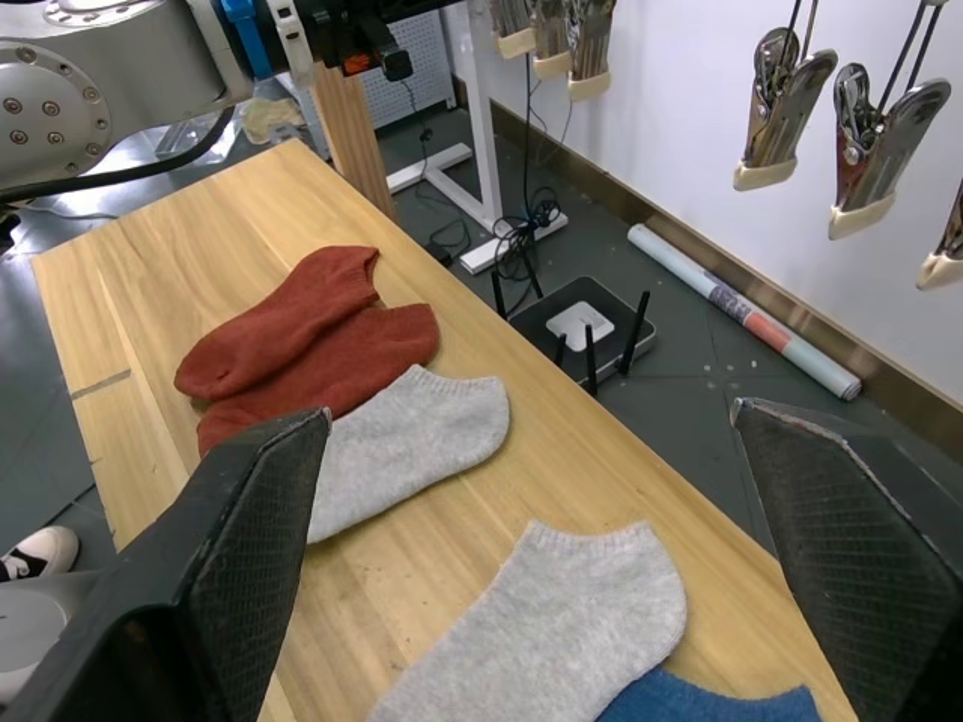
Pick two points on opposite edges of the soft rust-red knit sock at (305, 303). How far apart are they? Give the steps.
Real span: about 18.4 cm
Endpoints: (185, 392), (377, 251)
Apparent span = sqrt((377 - 185)^2 + (392 - 251)^2) = 238 px
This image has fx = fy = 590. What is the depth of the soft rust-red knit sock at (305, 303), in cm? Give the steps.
Depth = focal length * real span / apparent span = 590 * 18.4 / 238 = 45.6 cm
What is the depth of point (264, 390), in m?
0.407
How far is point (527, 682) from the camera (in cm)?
26.7
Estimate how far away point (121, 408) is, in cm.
42.6
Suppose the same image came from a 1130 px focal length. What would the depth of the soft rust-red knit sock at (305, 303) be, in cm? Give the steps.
Depth = focal length * real span / apparent span = 1130 * 18.4 / 238 = 87.4 cm
